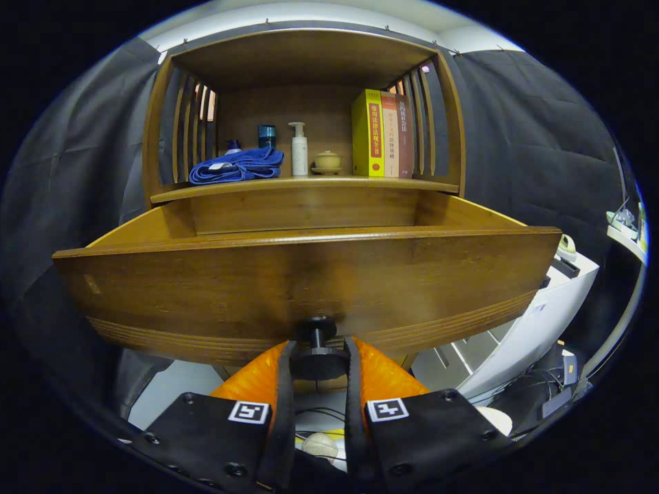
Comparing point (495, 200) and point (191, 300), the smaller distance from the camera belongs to point (191, 300).
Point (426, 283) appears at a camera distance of 14.9 cm.
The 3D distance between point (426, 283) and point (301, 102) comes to 69.9 cm.
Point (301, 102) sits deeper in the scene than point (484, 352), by 20.2 cm.
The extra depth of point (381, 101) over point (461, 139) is 13.2 cm.
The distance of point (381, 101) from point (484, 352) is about 71.4 cm.
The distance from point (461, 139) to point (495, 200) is 93.0 cm.
